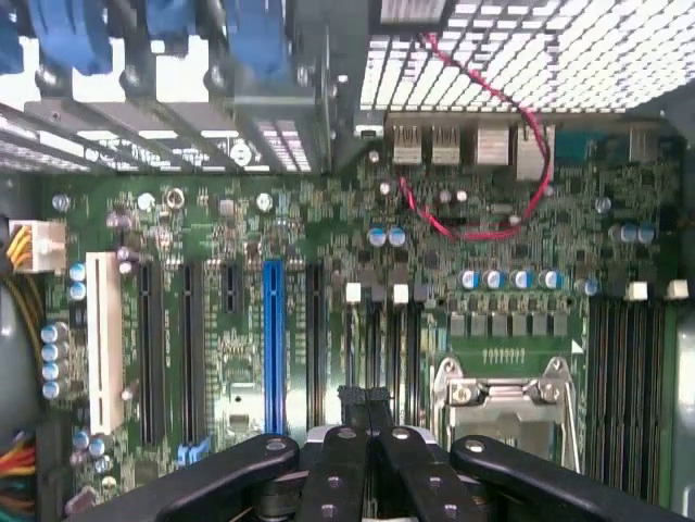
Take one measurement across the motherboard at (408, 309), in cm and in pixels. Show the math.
Real size ≈ 29.4 cm
Endpoints: (47, 333), (657, 294)
Size in the image = √((657 - 47)² + (333 - 294)²) = 611 px
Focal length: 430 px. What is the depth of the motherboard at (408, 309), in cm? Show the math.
Distance = focal length · real size / size in the image = 430 · 29.4 / 611 = 20.7 cm
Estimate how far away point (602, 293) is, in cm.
21.0
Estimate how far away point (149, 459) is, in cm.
21.6
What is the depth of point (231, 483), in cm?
8.6
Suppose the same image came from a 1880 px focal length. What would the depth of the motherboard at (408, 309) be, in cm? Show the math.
Distance = focal length · real size / size in the image = 1880 · 29.4 / 611 = 90.5 cm
